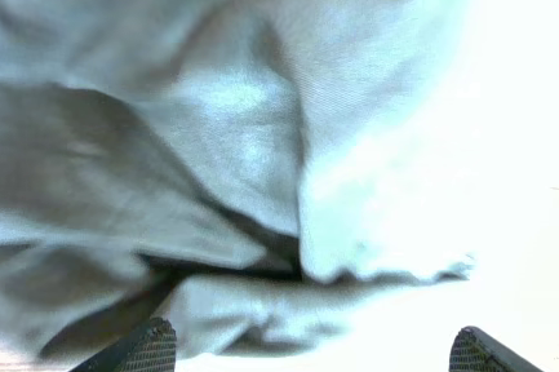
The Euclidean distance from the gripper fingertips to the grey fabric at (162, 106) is 10.9 cm.
